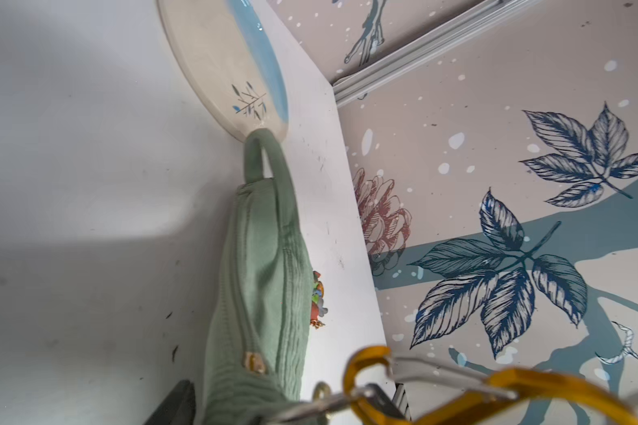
Query: How far ahead of the fingertips is the cream-and-blue plate seen at (216, 63), measured along the gripper's pointing direction? Report lengths in inches. Round it.
Result: 11
Query: Does the cream-and-blue plate seen at (216, 63) appear on the right-hand side relative to the gripper?
Result: No.
